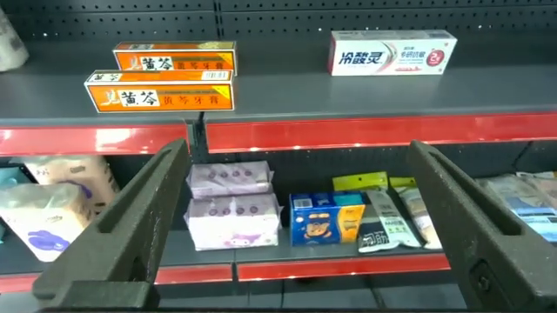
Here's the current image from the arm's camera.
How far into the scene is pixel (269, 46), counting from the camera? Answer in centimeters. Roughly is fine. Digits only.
58
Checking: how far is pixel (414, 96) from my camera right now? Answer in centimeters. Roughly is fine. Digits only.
42
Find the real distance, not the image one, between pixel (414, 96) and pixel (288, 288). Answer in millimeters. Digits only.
844
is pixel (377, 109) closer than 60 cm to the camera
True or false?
true
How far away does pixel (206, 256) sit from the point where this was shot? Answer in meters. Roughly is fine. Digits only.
0.71
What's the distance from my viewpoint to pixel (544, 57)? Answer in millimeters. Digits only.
523
